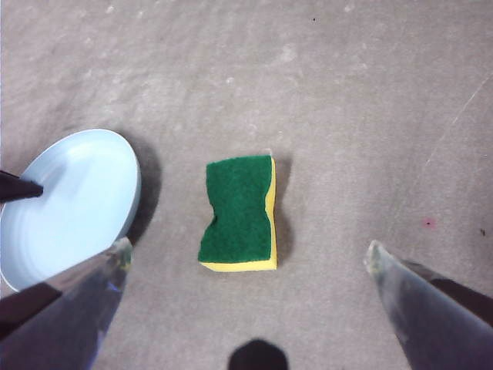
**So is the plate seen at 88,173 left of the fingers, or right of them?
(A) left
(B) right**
(A)

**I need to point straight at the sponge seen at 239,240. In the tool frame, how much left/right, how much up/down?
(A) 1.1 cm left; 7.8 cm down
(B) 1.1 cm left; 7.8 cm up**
(A)

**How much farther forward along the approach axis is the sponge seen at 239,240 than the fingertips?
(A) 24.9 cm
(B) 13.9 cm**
(B)

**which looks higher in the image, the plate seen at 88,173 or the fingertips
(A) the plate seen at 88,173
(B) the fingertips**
(A)

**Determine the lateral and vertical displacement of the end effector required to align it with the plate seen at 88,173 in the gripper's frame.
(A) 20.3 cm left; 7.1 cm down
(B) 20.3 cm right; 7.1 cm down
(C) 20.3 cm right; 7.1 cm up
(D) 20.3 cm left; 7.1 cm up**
(A)

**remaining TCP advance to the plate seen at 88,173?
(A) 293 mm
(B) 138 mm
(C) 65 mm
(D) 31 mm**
(A)

